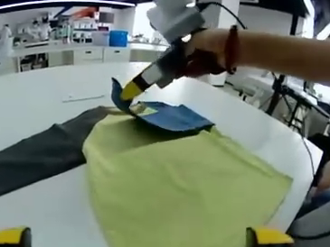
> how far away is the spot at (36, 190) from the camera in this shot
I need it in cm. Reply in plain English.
From the lens, the spot at (36, 190) is about 20.9 cm away.
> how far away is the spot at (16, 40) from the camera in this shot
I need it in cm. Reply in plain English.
From the lens, the spot at (16, 40) is about 403.9 cm away.
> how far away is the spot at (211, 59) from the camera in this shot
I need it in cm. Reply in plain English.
From the lens, the spot at (211, 59) is about 26.6 cm away.
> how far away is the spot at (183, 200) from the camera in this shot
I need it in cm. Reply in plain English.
From the lens, the spot at (183, 200) is about 25.3 cm away.
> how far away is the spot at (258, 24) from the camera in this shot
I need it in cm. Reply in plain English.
From the lens, the spot at (258, 24) is about 403.2 cm away.
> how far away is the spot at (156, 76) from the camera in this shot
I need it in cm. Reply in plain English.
From the lens, the spot at (156, 76) is about 27.6 cm away.
